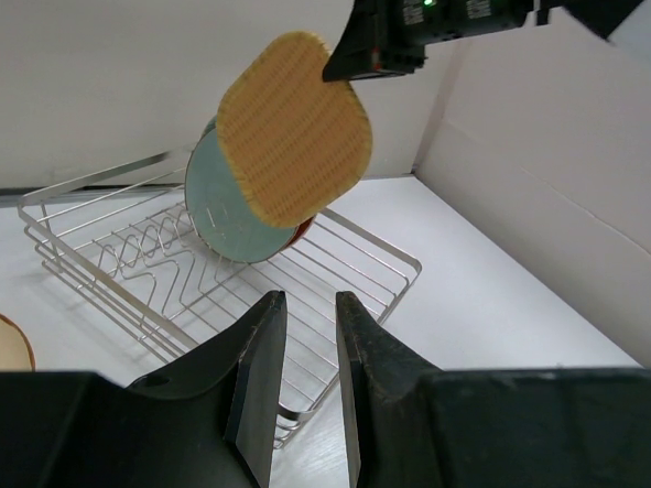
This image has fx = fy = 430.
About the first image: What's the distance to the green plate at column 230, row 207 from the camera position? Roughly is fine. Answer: Somewhere near 61 cm.
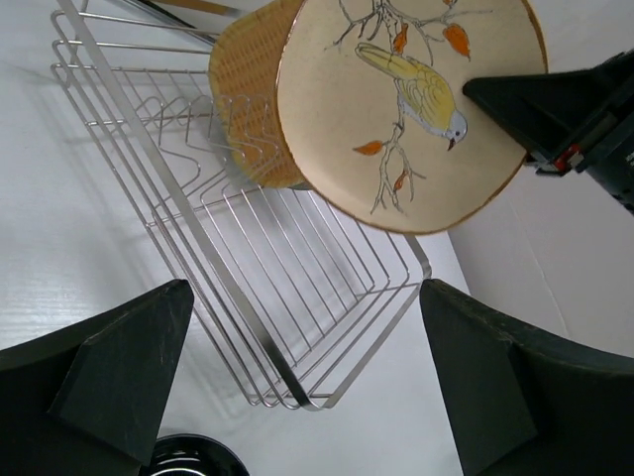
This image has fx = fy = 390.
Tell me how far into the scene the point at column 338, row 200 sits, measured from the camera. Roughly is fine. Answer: It's 29 cm away.
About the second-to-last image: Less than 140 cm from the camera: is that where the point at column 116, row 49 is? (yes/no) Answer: yes
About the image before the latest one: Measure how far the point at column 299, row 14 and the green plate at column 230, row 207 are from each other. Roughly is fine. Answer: Somewhere around 36 cm.
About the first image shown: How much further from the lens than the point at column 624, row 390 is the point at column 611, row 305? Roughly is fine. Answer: Something like 76 cm.
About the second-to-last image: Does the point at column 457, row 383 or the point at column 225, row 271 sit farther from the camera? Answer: The point at column 225, row 271 is deeper.
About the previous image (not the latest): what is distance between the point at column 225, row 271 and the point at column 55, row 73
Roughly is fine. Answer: Around 35 cm, point to point.
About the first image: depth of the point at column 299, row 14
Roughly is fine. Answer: Roughly 72 cm.
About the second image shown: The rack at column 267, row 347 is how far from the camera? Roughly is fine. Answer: Its depth is about 29 cm.
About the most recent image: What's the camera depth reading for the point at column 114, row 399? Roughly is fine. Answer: It's roughly 10 cm from the lens.
